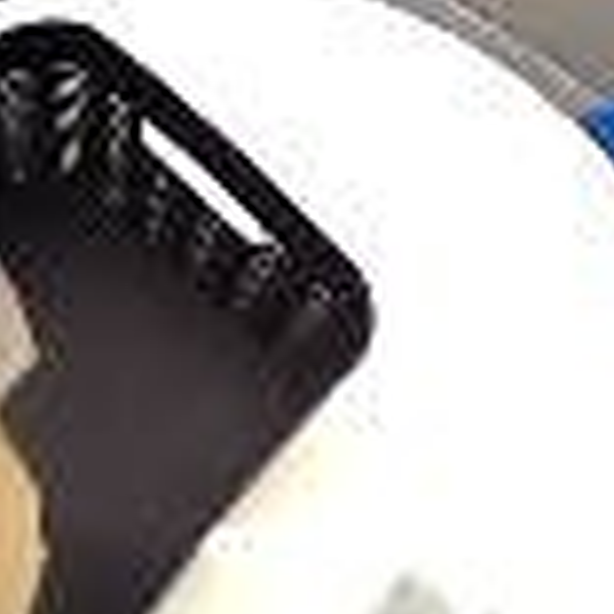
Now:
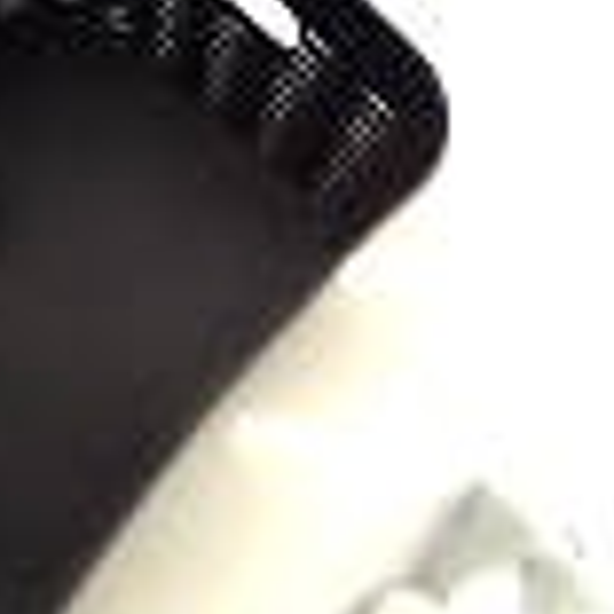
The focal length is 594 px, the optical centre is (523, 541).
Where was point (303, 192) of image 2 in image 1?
[264, 360]
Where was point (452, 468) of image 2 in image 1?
[389, 561]
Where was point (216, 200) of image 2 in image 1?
[197, 358]
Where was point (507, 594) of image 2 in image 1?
out of view
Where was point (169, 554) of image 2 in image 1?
out of view
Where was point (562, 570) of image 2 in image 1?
out of view
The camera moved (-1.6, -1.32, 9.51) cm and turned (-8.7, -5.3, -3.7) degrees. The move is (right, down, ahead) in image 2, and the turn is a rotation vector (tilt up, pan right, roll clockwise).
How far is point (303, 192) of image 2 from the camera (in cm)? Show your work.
In image 1: (264, 360)
Lens distortion: too large to triangulate
Depth by eye ≈ 29.1 cm
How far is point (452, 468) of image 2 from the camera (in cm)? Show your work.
In image 1: (389, 561)
Lens distortion: small
With the camera's turn undone = (389, 561) rotated by (8.7, 5.3, 3.7) degrees = (447, 464)
Disparity in x = 447 - 452 = -5 px, too small to triangulate
Depth by eye ≈ 34.6 cm
